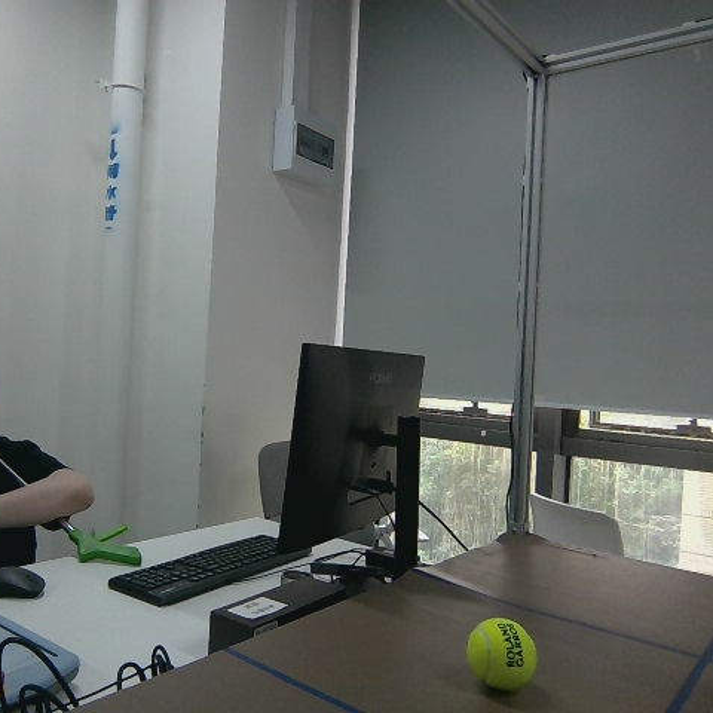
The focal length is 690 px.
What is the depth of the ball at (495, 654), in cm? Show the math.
Actual size ≈ 6.8 cm
Edge pixels: (467, 654), (536, 654)
Size in the image = 536 - 467 = 69 px
Depth = focal length * actual size / size in the image = 690 * 6.8 / 69 = 68.0 cm
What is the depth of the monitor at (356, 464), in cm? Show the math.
Actual size ≈ 31.9 cm
Edge pixels: (349, 532), (370, 351)
Size in the image = sqrt((370 - 349)^2 + (532 - 351)^2) = 182 px
Depth = focal length * actual size / size in the image = 690 * 31.9 / 182 = 120.9 cm
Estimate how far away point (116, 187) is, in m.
2.625
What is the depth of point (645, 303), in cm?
242.0
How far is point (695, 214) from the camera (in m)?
2.342
